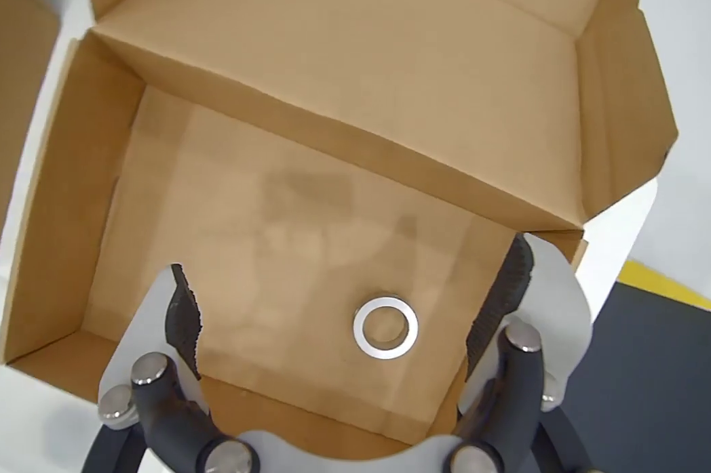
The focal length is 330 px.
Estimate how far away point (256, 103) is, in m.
0.20
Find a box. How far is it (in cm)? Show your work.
Location: (321, 106)
Edges: (53, 110), (594, 214)
Apparent size = √((594 - 53)² + (214 - 110)²) = 551 px
Actual size ≈ 31.8 cm
Distance = focal length × actual size / apparent size = 330 × 31.8 / 551 = 19.0 cm
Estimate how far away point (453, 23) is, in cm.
23.6
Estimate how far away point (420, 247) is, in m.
0.25
